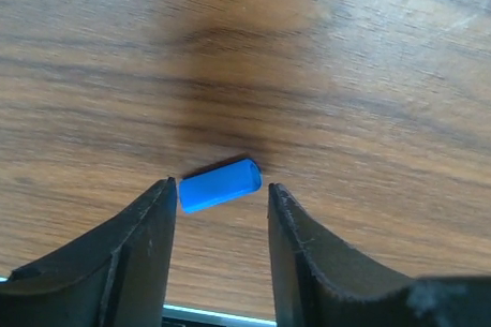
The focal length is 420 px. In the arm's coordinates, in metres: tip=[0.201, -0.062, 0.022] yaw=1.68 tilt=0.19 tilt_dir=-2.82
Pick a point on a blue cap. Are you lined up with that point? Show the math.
Blue cap: at (219, 184)
Going straight down, the gripper lands at: (222, 172)
Offset right in the image ≈ -0.001 m
Offset up in the image ≈ -0.005 m
Image right, in the arm's axes = (cos(yaw), sin(yaw)) = (cos(1.68), sin(1.68)) = (-0.109, 0.994)
Image up, in the arm's axes = (-sin(yaw), cos(yaw)) = (-0.994, -0.109)
Move = offset right × image right + offset up × image up = -0.001 × (-0.109, 0.994) + (-0.005) × (-0.994, -0.109) = (0.005, 0.000) m
New position = tip + move = (0.201, -0.062) + (0.005, 0.000) = (0.206, -0.062) m
Distance to move = √(0.005² + 0.000²) = 0.005 m
Lined up (within 0.02 m)? 0.005 < 0.02, so yes
